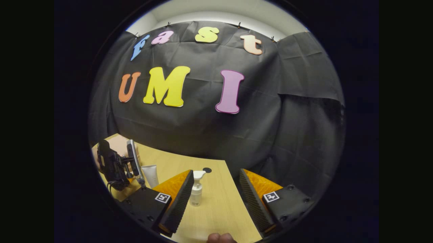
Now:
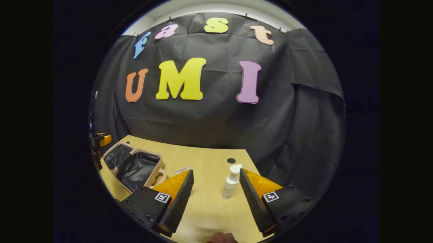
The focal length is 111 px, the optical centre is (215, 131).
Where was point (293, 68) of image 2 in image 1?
[281, 78]
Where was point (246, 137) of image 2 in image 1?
[225, 148]
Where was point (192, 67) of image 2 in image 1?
[177, 75]
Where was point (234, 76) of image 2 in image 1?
[216, 85]
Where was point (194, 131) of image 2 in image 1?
[173, 138]
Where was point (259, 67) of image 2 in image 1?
[242, 77]
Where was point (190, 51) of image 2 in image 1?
[178, 59]
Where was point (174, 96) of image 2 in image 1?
[158, 102]
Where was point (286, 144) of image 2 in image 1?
[270, 157]
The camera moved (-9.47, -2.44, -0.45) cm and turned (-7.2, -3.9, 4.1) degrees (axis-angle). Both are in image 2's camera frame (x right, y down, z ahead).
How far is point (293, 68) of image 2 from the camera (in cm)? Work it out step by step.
Same point in image 1: (281, 78)
Lens distortion: too large to triangulate
Estimated depth: about 58.4 cm
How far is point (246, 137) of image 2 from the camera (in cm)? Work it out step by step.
Same point in image 1: (225, 148)
Lens distortion: small
Without the rotation = (225, 148) rotated by (7.2, 3.9, -4.1) degrees = (233, 133)
Parallax in x = 233 - 246 = -13 px
Pixels from centre = 233 - 215 = 18 px
Depth = (focal length * move right - pixels from centre * move ahead) / parallax = (111 * (-9.47) - 18 * (-0.45)) / (-13) = (-1051.17 - (-8.1)) / (-13) = -1043.07 / (-13) = 80.2 cm
